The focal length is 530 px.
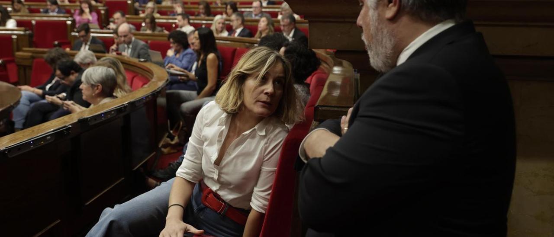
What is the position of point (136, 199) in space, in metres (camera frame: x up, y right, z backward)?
(-0.20, -0.35, -1.31)

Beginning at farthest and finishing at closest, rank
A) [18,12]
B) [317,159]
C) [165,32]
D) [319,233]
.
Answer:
[18,12]
[165,32]
[319,233]
[317,159]

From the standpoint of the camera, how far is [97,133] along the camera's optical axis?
1885 millimetres

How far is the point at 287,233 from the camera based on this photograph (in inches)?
42.9

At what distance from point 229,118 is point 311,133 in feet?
1.74

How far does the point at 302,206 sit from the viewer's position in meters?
0.66

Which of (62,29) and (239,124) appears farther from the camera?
(62,29)

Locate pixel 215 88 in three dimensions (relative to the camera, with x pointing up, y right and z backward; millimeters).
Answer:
(191, -394, -3387)

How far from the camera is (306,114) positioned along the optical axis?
1.31 m

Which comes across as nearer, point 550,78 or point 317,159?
point 317,159

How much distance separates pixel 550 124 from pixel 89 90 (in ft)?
6.59

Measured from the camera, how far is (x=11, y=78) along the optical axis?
5.04m

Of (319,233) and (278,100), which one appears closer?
(319,233)

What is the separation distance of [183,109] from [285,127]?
6.61ft

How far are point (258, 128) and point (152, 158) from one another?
153 centimetres

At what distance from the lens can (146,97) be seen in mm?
2287

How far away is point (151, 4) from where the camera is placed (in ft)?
22.6

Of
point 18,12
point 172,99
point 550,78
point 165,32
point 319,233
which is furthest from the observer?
point 18,12

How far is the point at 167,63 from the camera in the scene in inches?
164

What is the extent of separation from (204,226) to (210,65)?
2215mm

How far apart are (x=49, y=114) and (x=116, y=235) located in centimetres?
229

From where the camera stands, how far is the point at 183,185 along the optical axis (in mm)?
1279

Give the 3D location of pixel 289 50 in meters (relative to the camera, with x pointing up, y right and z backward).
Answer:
(0.26, 0.05, -1.99)
